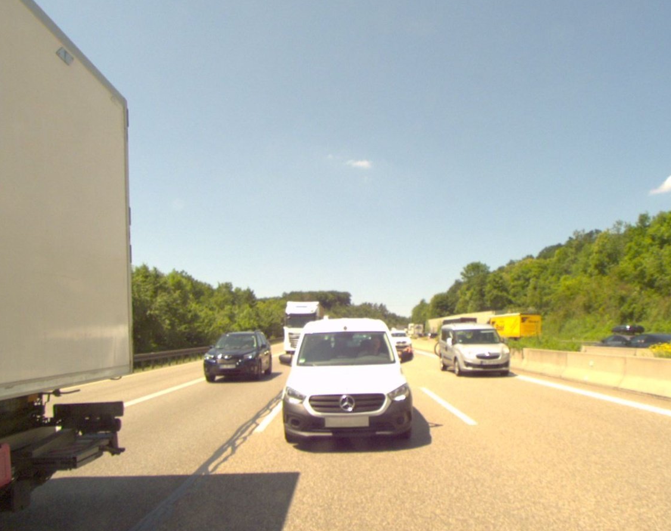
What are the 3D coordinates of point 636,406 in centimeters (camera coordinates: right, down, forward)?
(622, 294, 1081)

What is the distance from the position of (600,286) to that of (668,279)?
74.4 feet

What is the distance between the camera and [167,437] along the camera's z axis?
890 centimetres

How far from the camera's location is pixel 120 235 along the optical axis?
212 inches

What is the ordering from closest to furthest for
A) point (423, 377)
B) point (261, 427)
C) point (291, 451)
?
1. point (291, 451)
2. point (261, 427)
3. point (423, 377)

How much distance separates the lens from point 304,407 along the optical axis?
265 inches

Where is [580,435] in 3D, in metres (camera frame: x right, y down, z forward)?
(3.79, 2.65, 8.03)

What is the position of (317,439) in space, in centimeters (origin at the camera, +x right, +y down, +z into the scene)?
(-23, 229, 684)

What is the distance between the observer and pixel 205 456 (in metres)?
7.38

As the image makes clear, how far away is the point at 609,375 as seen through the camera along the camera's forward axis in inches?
530

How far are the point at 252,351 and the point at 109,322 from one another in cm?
1346

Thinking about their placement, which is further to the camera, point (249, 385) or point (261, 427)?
point (249, 385)

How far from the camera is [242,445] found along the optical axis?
7.99 meters

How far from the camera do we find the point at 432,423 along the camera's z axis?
943 cm

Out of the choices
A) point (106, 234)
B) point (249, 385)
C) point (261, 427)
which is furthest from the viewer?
point (249, 385)

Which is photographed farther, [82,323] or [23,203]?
[82,323]

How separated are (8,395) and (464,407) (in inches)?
372

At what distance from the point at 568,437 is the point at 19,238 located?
759cm

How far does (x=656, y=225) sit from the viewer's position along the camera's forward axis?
74605 mm

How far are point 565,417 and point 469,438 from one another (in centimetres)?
292

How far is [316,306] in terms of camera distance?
41018mm

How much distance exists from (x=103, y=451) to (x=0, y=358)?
80.4 inches

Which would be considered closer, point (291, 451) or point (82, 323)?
point (82, 323)
